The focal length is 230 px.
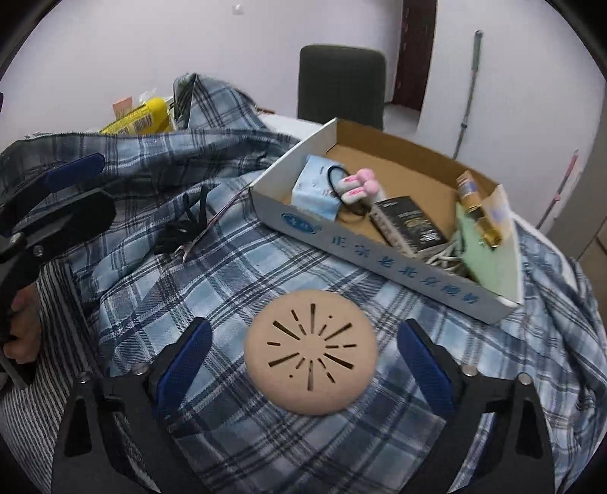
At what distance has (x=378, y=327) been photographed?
0.152 meters

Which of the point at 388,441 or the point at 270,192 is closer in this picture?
the point at 388,441

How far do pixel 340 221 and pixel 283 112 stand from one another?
2123mm

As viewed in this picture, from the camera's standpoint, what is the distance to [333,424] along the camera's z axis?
11.1 cm

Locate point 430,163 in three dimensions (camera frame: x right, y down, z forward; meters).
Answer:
(0.163, -0.116, 0.251)

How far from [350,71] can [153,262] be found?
930mm

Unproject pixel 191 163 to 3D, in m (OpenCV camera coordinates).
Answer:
(-0.125, -0.102, 0.228)

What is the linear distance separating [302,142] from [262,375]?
0.714ft

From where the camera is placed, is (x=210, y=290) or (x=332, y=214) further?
(x=332, y=214)

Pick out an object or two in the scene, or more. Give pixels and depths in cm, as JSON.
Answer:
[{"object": "open cardboard box", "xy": [379, 258], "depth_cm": 16.3}, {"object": "blue plaid shirt", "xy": [213, 289], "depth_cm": 17.2}]

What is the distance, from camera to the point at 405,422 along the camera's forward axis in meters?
0.109

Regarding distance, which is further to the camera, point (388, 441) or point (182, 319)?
point (182, 319)

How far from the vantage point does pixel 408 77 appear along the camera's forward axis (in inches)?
103.89

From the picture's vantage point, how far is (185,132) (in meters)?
0.213

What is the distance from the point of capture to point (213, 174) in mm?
245

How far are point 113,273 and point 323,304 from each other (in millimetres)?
189

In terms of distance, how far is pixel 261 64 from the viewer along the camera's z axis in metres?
1.376

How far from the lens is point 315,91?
801 mm
